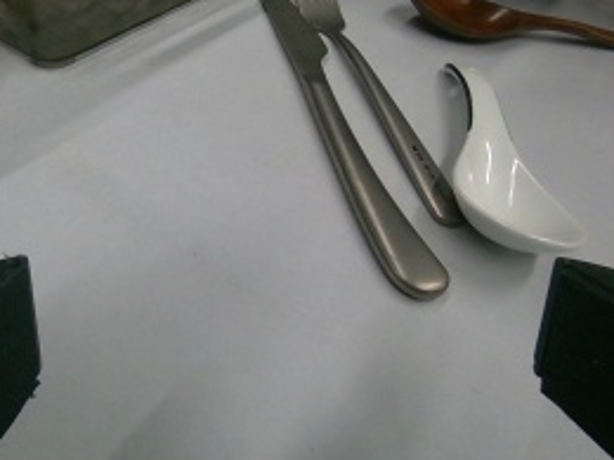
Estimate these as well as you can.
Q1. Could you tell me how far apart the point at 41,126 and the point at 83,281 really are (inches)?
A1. Best guess: 2.9 inches.

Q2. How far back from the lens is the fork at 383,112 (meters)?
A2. Depth: 0.224 meters.

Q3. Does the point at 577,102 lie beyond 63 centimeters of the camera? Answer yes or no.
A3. No.

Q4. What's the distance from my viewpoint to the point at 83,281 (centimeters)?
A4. 14.2 centimeters from the camera.

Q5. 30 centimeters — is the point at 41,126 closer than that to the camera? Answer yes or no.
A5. Yes.

